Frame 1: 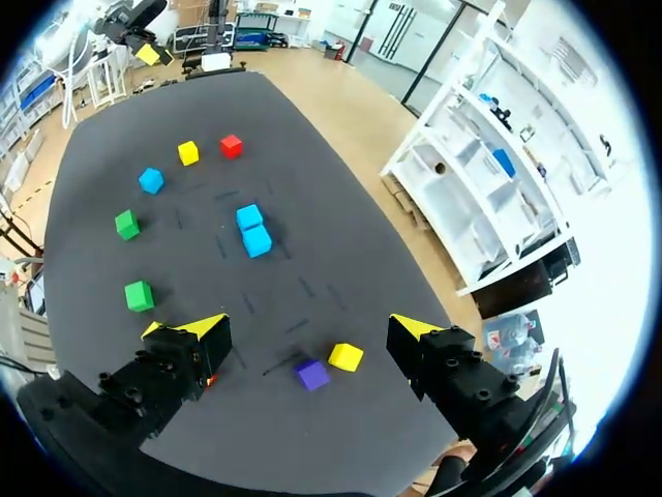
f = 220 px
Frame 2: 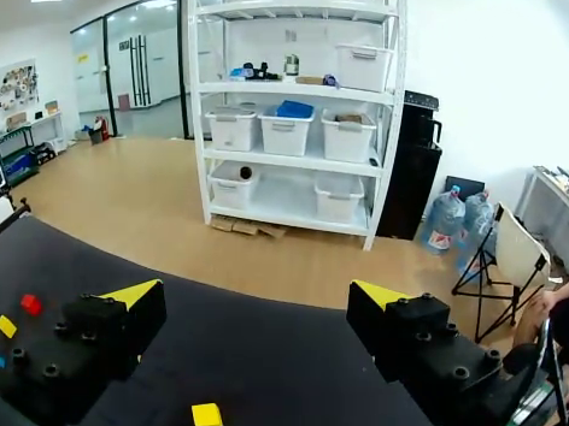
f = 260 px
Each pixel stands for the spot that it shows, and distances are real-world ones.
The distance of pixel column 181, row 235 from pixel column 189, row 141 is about 2096 millimetres.
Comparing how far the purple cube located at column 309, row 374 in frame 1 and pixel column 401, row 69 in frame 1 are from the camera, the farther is pixel column 401, row 69 in frame 1.
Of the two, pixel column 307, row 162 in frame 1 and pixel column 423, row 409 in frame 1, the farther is pixel column 307, row 162 in frame 1.
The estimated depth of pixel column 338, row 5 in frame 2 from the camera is 930 millimetres.
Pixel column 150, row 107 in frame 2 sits 3248 millimetres from the camera.
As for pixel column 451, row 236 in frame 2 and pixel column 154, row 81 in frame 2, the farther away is pixel column 154, row 81 in frame 2.
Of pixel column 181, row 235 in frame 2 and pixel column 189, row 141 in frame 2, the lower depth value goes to pixel column 181, row 235 in frame 2.
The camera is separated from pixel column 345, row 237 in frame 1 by 366 millimetres.
